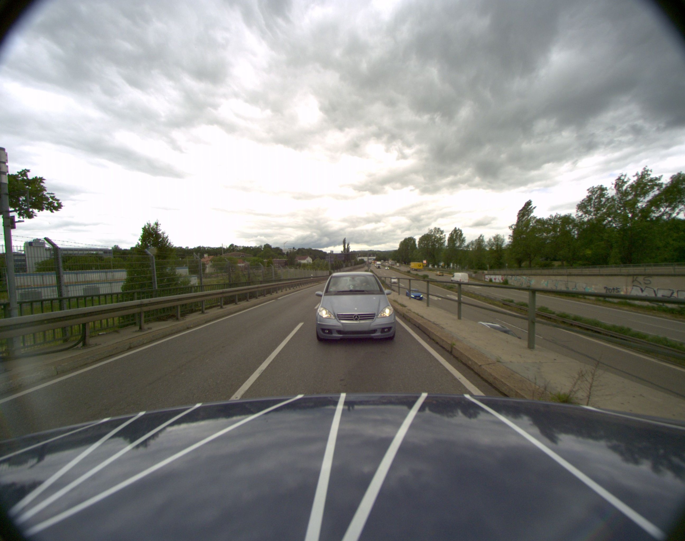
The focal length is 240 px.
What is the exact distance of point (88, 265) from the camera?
5.88 m

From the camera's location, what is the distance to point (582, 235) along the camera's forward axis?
154 ft

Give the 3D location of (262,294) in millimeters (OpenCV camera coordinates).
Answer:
(-5616, 1458, 16664)

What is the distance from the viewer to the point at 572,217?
5489cm

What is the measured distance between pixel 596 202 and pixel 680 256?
58.7 ft

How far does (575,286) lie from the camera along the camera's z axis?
36578 mm

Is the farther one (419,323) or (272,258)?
(272,258)

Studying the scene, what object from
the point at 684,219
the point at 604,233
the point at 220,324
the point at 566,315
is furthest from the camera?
the point at 604,233

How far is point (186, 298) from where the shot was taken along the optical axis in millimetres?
9019

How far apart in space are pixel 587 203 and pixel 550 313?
40.6 metres

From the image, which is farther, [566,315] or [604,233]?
[604,233]

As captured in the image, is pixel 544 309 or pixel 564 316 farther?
pixel 544 309

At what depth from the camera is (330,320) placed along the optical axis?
5072mm

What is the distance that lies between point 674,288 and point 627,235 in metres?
20.4

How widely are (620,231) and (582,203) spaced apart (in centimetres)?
910

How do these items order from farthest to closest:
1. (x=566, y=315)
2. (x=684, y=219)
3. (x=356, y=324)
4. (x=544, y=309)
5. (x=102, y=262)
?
1. (x=684, y=219)
2. (x=544, y=309)
3. (x=566, y=315)
4. (x=102, y=262)
5. (x=356, y=324)

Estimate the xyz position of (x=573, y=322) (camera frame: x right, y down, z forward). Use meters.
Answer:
(20.05, 4.28, 21.05)

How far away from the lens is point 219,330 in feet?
24.2

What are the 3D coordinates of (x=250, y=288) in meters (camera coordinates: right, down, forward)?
(-5.01, 0.83, 12.85)

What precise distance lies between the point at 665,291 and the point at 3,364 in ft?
151

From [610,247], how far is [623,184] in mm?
11459

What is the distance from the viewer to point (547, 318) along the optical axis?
23.8m

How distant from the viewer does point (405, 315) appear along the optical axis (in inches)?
317
